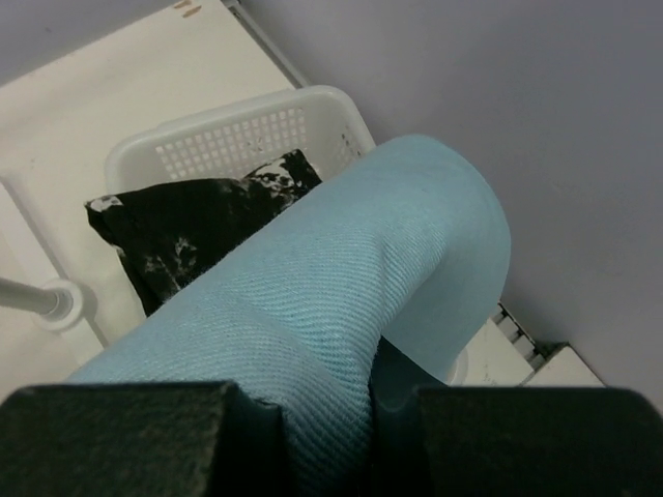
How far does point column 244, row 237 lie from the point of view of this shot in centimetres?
41 cm
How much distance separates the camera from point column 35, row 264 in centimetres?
44 cm
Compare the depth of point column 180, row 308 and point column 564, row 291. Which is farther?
point column 564, row 291
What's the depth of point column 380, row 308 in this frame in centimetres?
9 cm
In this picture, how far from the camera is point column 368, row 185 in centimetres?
12 cm
